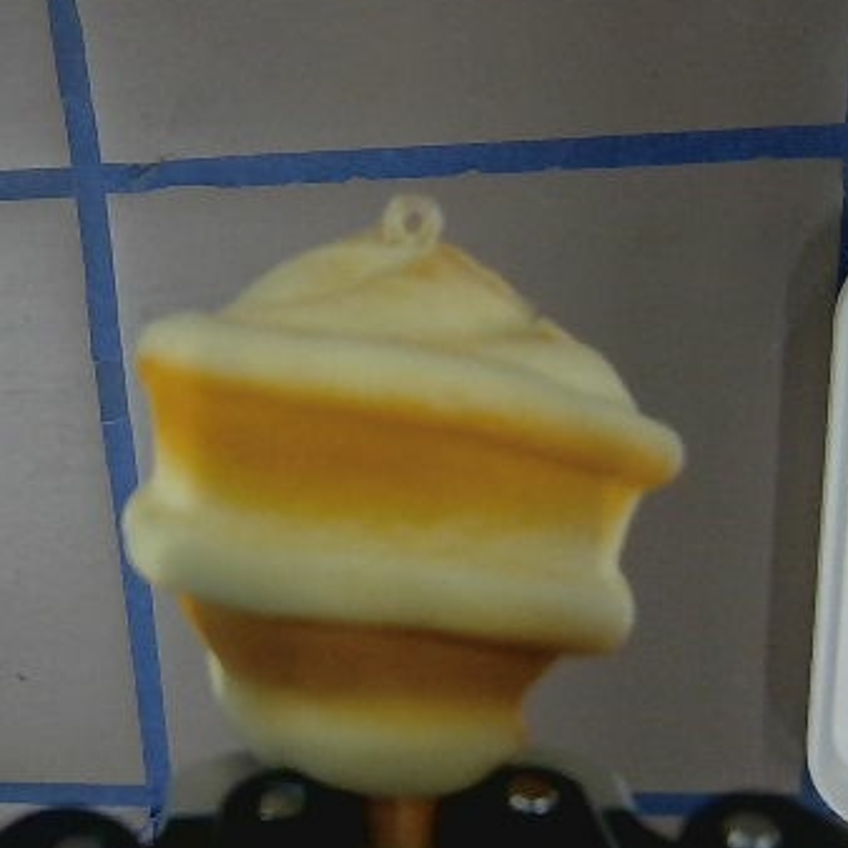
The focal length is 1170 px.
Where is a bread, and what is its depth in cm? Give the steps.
Pixel: (392, 525)
Opposite edges: (194, 313), (536, 680)
Span in the image = √((536 − 194)² + (680 − 313)²) = 502 px
Actual span ≈ 4.9 cm
Depth = focal length × actual span ÷ span in the image = 1170 × 4.9 ÷ 502 = 11.4 cm
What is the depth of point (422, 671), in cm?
11.0
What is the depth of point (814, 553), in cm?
38.8
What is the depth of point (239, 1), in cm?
35.6
